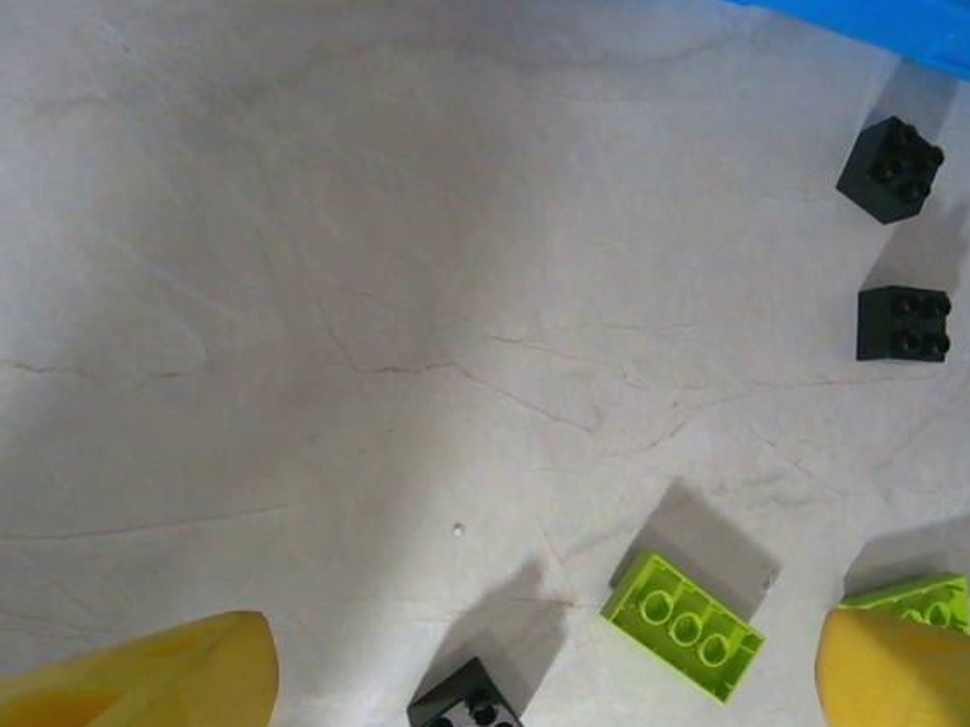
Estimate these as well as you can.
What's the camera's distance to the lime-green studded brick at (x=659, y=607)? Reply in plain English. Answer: Roughly 26 centimetres.
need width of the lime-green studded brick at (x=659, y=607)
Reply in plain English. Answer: My estimate is 3 centimetres.
